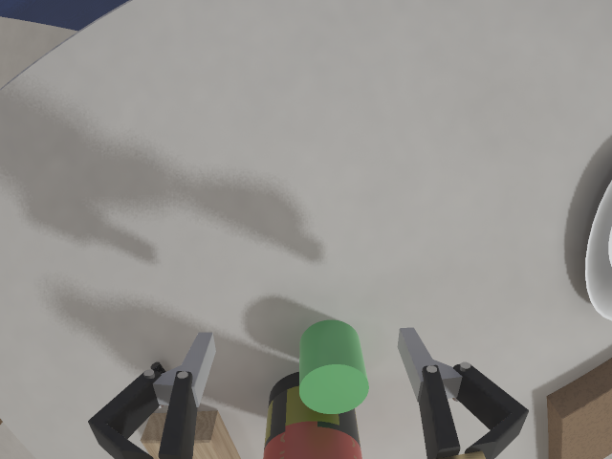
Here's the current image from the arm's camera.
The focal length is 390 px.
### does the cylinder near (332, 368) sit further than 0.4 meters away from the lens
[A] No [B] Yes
[A] No

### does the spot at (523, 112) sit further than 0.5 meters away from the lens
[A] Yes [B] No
[B] No

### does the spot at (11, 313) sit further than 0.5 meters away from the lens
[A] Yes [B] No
[B] No

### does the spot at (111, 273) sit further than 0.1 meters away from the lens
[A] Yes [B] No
[A] Yes

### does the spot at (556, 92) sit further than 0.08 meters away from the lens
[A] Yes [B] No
[A] Yes

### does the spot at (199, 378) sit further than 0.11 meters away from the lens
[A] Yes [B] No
[A] Yes

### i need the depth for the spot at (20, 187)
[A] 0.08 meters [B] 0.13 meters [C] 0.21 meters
[C] 0.21 meters

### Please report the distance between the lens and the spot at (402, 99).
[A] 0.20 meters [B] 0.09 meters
[A] 0.20 meters

